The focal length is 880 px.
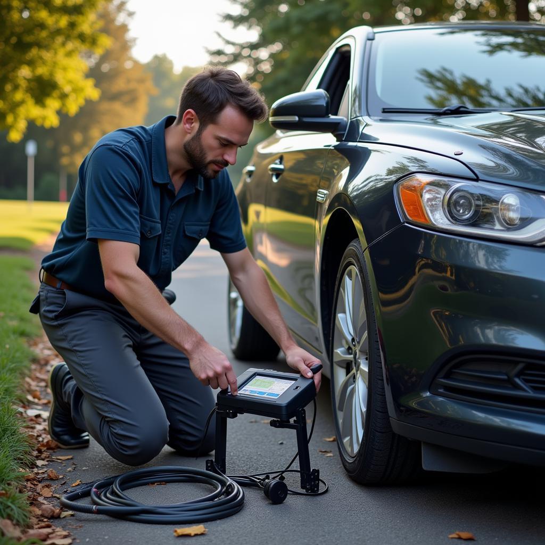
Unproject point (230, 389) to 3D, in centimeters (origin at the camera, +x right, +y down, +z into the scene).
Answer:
(-15, 41, 309)

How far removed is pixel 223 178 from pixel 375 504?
60.8 inches

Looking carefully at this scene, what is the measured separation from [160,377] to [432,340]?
1662 millimetres

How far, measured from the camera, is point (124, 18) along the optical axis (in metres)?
60.1

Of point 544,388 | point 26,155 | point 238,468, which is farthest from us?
point 26,155

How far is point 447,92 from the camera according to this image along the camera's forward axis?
3732 mm

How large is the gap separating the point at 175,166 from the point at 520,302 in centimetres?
163

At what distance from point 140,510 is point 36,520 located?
0.33 m

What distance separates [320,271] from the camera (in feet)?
11.8

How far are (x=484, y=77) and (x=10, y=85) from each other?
44.3 feet

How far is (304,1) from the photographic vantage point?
17.1 metres

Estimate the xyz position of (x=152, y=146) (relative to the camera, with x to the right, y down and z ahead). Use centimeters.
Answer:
(-48, -51, 351)

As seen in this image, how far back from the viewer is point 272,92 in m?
22.7

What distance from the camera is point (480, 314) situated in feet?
8.20

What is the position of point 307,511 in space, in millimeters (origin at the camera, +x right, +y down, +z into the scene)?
(120, 813, 2975)

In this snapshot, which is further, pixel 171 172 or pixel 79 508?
pixel 171 172

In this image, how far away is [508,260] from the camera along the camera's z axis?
2.46 m

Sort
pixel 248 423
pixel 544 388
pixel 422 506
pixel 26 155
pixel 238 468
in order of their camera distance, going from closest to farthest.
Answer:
pixel 544 388
pixel 422 506
pixel 238 468
pixel 248 423
pixel 26 155

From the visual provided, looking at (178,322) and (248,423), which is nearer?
(178,322)

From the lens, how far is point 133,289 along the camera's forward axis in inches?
125

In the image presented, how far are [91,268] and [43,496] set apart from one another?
0.95m

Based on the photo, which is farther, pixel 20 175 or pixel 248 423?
pixel 20 175

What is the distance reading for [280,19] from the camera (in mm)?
17406
